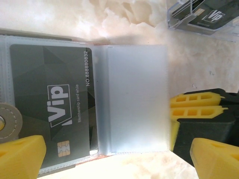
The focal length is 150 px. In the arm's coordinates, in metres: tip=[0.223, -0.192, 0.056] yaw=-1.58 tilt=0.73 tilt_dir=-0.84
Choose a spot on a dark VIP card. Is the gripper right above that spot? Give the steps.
Dark VIP card: pixel (52, 100)
Spot straight below the gripper: (96, 132)
Offset right in the image: about -0.033 m
Offset up in the image: about 0.027 m
Image right, in the arm's axes = (cos(yaw), sin(yaw)) = (cos(-1.58), sin(-1.58)) = (-0.009, -1.000)
Image up, in the arm's axes = (-sin(yaw), cos(yaw)) = (1.000, -0.009)
Move = offset right * image right + offset up * image up = -0.033 * (-0.009, -1.000) + 0.027 * (1.000, -0.009) = (0.027, 0.033) m
Target = tip + move = (0.223, -0.192) + (0.027, 0.033) = (0.250, -0.159) m
Length of the move = sqrt(0.027^2 + 0.033^2) = 0.043 m
Lined up (within 0.02 m)? 0.043 >= 0.02, so no
